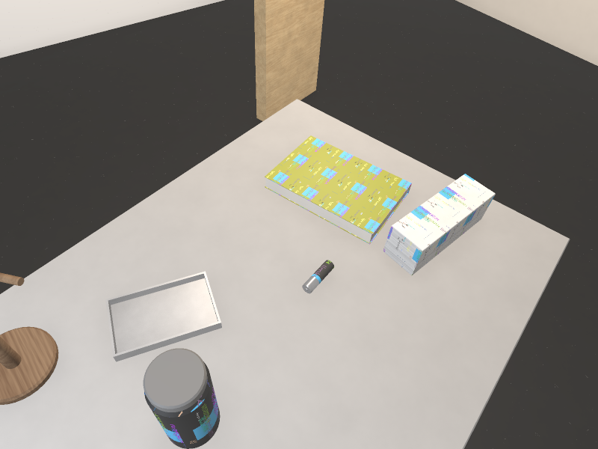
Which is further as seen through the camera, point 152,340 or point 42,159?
point 42,159

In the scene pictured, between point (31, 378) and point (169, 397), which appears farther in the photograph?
point (31, 378)

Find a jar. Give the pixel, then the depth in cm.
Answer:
(182, 397), 44.1 cm

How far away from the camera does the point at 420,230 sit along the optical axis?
2.336ft

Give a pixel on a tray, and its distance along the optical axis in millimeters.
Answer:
[161, 316], 660 millimeters

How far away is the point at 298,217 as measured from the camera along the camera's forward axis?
0.81m

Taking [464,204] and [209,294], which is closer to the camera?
[209,294]

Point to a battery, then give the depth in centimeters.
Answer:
[318,276], 70.5 centimeters

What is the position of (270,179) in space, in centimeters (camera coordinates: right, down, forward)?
(-5.3, -8.5, 83.0)

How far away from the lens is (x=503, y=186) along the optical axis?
5.976 feet

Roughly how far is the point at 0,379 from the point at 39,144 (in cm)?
153.4

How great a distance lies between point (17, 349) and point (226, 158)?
49.6cm

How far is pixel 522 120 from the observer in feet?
7.02

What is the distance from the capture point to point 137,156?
1820 millimetres

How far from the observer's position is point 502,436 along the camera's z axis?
1.17 m

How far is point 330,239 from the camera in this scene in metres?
0.78

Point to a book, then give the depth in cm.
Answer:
[338, 188], 82.6 cm

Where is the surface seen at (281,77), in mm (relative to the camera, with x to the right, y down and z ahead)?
(-77, -647, 1917)

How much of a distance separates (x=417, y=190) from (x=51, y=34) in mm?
2336

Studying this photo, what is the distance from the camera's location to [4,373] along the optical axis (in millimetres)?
581

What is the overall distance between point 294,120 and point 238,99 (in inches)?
47.89
